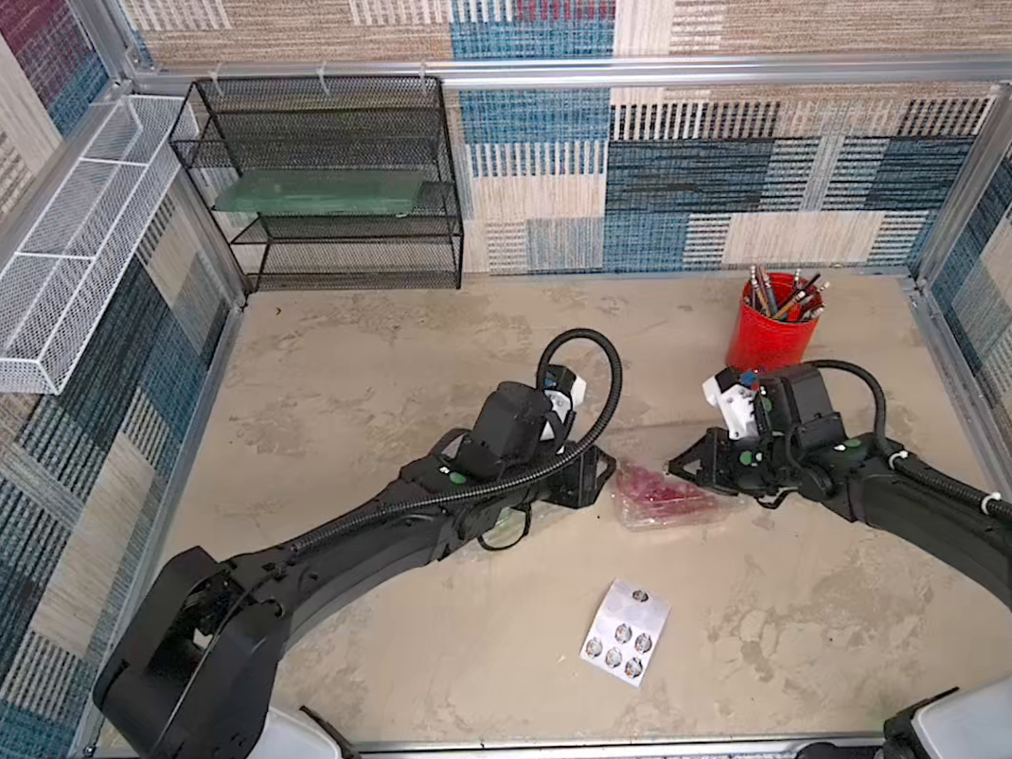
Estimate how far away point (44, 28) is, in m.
0.814
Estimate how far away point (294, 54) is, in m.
0.947
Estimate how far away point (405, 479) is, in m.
0.615
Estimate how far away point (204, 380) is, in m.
1.167
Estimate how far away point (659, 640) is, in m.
0.837
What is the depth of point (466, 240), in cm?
119.3
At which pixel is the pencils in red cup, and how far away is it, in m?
(805, 302), 0.985 m
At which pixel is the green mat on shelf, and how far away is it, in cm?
(263, 192), 99.3 cm
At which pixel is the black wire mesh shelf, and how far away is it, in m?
(339, 185), 1.008 m
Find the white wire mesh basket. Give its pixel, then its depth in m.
(21, 344), 0.704 m
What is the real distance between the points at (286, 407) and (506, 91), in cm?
56.4
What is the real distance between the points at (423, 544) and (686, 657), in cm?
42.0
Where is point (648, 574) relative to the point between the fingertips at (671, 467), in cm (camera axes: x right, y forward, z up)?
-2.7, 1.6, -13.7
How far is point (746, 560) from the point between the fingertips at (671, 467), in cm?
16.2
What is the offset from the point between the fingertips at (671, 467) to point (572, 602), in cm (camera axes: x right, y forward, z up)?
-12.3, -0.5, -16.4
